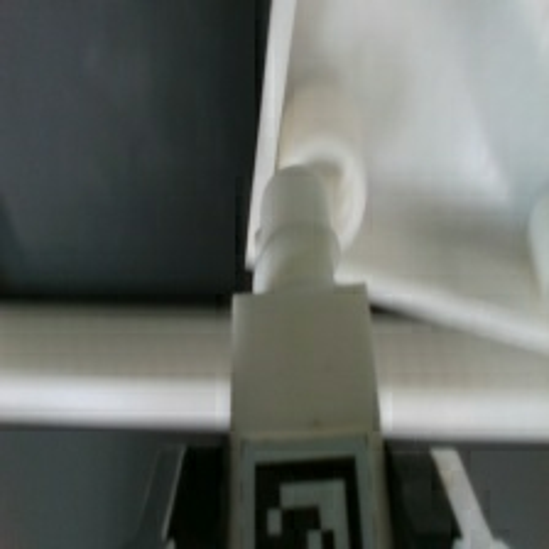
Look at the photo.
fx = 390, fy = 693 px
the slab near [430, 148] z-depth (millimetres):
151
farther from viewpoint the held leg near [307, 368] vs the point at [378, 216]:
point at [378, 216]
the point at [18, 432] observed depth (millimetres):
280
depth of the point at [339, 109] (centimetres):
13.3
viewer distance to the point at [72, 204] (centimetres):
18.8
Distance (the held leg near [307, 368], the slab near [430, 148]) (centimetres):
9.9
